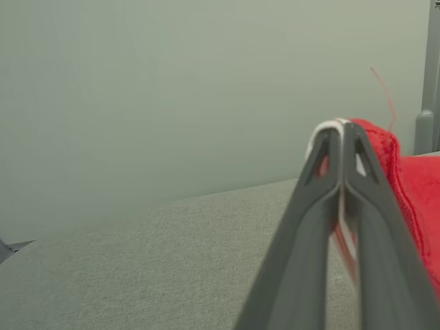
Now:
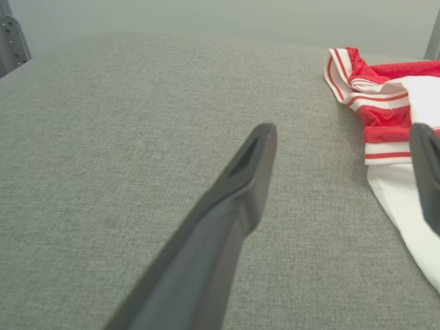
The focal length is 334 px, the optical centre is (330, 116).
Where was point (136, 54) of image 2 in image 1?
[62, 312]
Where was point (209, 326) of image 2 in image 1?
on the gripper
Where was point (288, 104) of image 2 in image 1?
out of view
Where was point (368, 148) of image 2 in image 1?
out of view
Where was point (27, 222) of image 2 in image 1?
out of view
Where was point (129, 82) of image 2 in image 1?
out of view
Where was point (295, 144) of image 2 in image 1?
out of view
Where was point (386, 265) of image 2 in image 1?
out of view
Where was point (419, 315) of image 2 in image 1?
out of view
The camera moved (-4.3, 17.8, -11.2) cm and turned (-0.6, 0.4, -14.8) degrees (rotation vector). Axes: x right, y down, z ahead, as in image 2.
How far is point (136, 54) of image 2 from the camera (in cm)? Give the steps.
In image 1: (62, 312)
Lens distortion: too large to triangulate
Depth ≈ 39.4 cm
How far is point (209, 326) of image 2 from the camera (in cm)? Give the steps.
In image 1: it moves with the camera, so can't triangulate
Depth ≈ 6.2 cm
